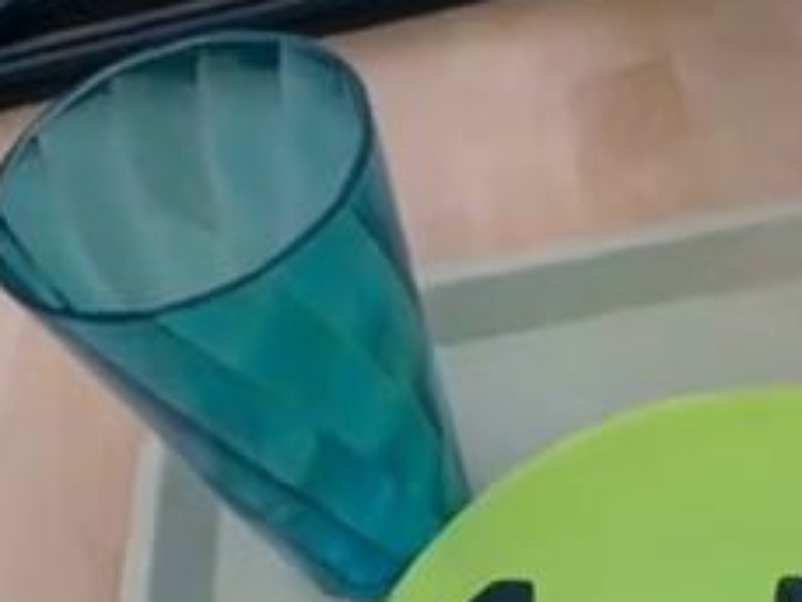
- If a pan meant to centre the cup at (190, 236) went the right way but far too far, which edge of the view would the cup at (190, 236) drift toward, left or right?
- Right
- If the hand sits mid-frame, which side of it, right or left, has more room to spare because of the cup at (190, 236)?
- Right
